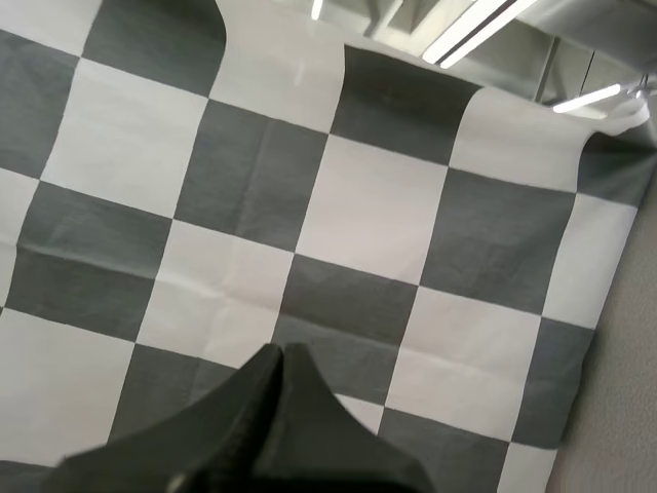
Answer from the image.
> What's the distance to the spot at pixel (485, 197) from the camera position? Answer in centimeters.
About 49.6 cm
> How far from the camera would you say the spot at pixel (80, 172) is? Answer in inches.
About 18.6 in
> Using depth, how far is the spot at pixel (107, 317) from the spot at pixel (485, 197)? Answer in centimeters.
About 48.3 cm
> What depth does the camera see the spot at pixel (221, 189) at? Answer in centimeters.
About 48.8 cm
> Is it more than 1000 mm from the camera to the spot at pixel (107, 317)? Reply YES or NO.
NO
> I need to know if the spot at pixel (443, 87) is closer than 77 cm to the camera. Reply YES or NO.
YES
